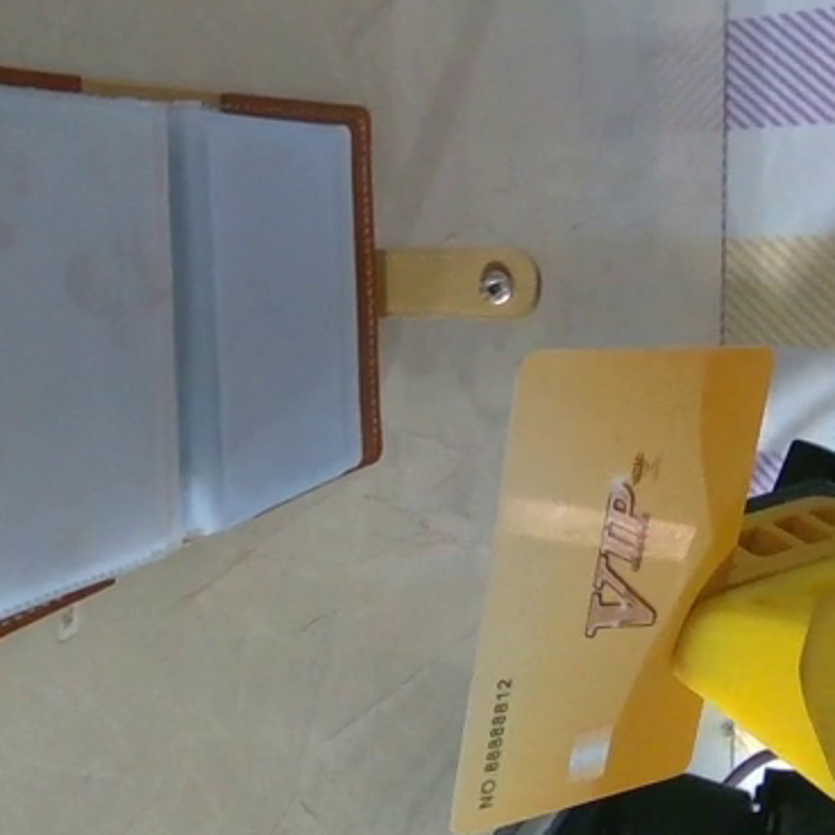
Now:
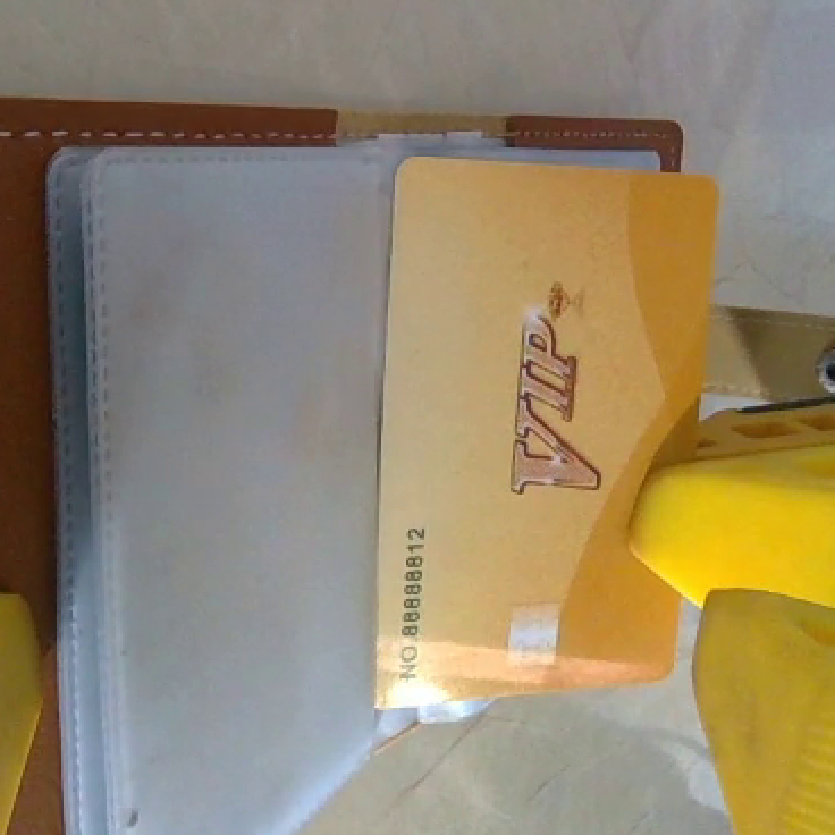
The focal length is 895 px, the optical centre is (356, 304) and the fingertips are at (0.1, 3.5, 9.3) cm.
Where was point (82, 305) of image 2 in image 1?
out of view
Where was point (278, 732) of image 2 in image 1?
[64, 499]
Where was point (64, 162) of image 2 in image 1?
out of view
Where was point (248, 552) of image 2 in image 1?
[33, 363]
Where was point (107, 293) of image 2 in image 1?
out of view
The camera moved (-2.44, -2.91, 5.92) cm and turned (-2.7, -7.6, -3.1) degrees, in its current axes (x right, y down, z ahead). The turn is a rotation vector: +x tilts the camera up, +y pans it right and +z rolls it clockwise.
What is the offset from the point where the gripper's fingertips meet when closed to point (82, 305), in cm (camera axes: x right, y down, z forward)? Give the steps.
Match in image 1: out of view, so can't triangulate
Depth by eye ≈ 9.0 cm
Right of the camera = (x − centre x) × depth ÷ focal length = (82 − 356) × 9.0 ÷ 895 = -2.8 cm
Down from the camera = (y − centre y) × depth ÷ focal length = (305 − 304) × 9.0 ÷ 895 = 0.0 cm
Offset = (right, down, depth) − fingertips = (-2.8, 0.0, 9.0) − (0.1, 3.5, 9.3) = (-2.9, -3.5, -0.3) cm
If I closed now, would that point be between the fingertips? no
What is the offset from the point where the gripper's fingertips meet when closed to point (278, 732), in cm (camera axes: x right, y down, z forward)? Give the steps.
Match in image 1: (64, 499)
Lens distortion: small
Without the rotation = (64, 499) rotated by (2.7, 7.6, 3.1) degrees = (184, 437)
Shift in y = 437 − 732 = -295 px
Pixels from centre = 437 − 304 = 133 px
Depth = (focal length × move down − pixels from centre × move ahead) ÷ shift = (895 × (-2.91) − 133 × 5.92) ÷ (-295) = (-2604.45 − 787.36) ÷ (-295) = -3391.81 ÷ (-295) = 11.5 cm
Right of the camera = (x − centre x) × depth ÷ focal length = (278 − 356) × 11.5 ÷ 895 = -1.0 cm
Down from the camera = (y − centre y) × depth ÷ focal length = (732 − 304) × 11.5 ÷ 895 = 5.5 cm
Offset = (right, down, depth) − fingertips = (-1.0, 5.5, 11.5) − (0.1, 3.5, 9.3) = (-1.1, 2.0, 2.2) cm
If I closed now, would that point be between the fingertips? no
